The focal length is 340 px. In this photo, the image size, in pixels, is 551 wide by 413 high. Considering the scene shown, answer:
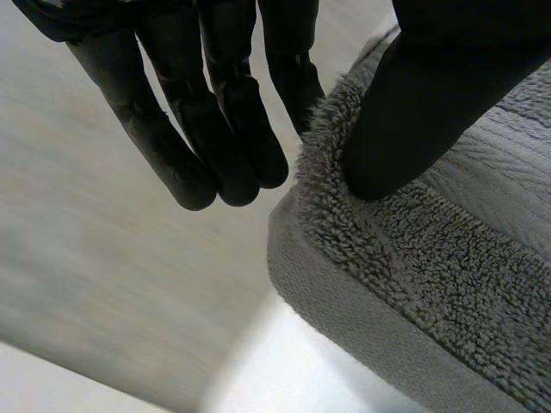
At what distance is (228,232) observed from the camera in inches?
21.12

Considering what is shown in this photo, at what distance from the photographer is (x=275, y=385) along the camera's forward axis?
484 mm

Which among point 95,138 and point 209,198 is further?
point 95,138

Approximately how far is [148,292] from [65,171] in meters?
0.207

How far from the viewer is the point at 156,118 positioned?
0.121 m

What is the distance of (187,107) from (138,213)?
1.337 ft

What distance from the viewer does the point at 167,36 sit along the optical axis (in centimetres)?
10.9

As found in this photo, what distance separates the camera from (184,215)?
0.513 meters

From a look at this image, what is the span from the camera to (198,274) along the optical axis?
1.740ft

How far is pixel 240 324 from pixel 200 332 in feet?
0.217

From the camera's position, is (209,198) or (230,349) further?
(230,349)

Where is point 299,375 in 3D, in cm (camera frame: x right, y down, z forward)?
(3.1, 22.4, 45.2)

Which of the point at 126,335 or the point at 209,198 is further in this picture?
the point at 126,335

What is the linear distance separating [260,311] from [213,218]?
176 millimetres

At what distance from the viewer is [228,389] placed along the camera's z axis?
568mm

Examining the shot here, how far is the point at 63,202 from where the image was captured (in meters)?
0.460

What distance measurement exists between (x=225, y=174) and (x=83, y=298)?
0.468 meters

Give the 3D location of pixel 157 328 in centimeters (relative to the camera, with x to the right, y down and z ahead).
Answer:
(-18.4, 18.5, 52.3)

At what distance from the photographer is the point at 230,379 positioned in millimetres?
567

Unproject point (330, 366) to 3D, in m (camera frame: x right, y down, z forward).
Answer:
(0.067, 0.194, 0.416)

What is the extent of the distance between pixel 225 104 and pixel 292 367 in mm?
432
